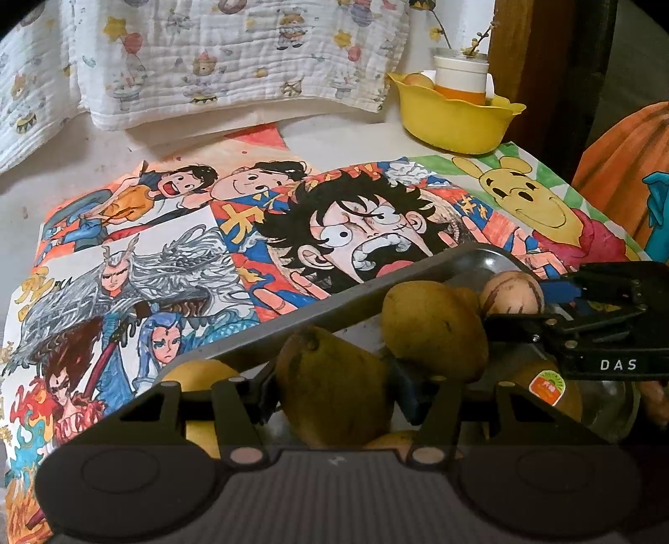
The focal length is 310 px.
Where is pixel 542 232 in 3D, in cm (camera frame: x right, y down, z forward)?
(23.8, -6.6, 30.0)

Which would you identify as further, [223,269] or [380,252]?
[380,252]

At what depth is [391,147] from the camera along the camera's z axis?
42.0 centimetres

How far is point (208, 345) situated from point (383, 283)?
126 mm

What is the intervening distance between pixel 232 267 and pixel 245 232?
0.144 feet

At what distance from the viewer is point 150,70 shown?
0.232 meters

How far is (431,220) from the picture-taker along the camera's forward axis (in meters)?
0.300

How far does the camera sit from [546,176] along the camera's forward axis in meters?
0.399

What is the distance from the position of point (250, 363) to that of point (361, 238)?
0.147 meters

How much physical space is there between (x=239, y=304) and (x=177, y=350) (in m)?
0.056

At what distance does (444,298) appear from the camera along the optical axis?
0.157 meters

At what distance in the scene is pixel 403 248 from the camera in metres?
0.265

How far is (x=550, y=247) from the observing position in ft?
0.903

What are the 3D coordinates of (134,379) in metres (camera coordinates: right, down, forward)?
(-0.133, 0.058, 0.164)

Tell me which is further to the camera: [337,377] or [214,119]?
[214,119]

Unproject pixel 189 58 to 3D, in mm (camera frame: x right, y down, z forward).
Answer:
(-176, -274, 259)

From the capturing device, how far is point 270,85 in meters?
0.341

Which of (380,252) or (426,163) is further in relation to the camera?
(426,163)

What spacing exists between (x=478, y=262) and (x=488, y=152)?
0.278 meters

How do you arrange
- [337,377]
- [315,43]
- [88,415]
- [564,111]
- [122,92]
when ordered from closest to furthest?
1. [337,377]
2. [88,415]
3. [122,92]
4. [315,43]
5. [564,111]

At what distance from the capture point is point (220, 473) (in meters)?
0.051

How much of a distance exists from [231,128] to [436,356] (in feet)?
1.272

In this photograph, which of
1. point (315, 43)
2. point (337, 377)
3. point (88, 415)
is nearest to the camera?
point (337, 377)
